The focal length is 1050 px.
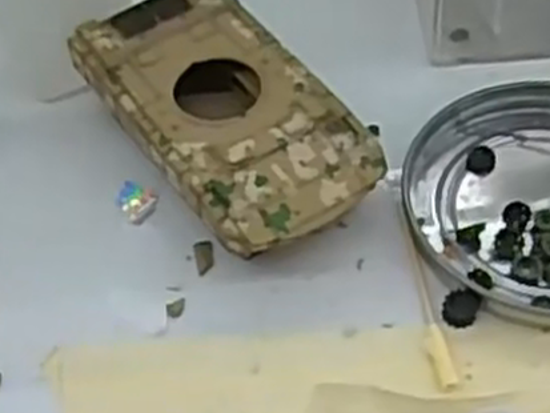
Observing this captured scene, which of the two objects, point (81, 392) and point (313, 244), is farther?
point (313, 244)

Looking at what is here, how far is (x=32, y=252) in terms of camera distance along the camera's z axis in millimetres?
296

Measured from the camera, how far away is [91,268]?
292 mm

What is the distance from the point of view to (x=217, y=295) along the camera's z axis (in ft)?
0.929

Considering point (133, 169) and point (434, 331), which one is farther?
point (133, 169)

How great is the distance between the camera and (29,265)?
29.3 centimetres

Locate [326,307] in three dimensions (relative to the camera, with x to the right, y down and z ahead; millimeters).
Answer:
(14, 27, 279)

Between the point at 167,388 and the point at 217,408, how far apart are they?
1.4 cm

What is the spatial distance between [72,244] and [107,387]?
0.050m

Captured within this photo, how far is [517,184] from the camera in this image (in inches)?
14.32

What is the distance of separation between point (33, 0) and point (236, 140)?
0.253ft

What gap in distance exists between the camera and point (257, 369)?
26.8cm

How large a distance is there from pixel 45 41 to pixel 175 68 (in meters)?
0.043

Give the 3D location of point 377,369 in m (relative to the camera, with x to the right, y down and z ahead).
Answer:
(0.026, 0.041, 0.266)

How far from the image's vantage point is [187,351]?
0.272 metres

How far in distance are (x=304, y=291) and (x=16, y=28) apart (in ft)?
0.386

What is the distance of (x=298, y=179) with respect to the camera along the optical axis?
27.8 centimetres

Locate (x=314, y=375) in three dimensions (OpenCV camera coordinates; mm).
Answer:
(10, 43, 266)

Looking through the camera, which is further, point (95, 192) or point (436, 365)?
point (95, 192)

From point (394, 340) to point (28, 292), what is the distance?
100 mm

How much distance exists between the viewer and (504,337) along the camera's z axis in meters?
0.270
